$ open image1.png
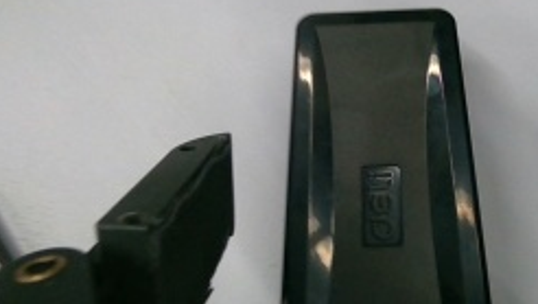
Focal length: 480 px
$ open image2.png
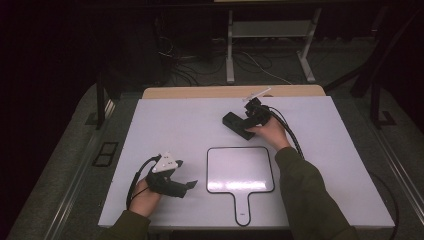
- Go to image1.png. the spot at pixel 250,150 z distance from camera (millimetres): 162
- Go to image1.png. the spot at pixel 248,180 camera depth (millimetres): 158
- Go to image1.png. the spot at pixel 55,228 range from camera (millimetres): 166
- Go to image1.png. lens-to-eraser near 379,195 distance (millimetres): 118
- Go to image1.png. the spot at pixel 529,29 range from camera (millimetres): 157
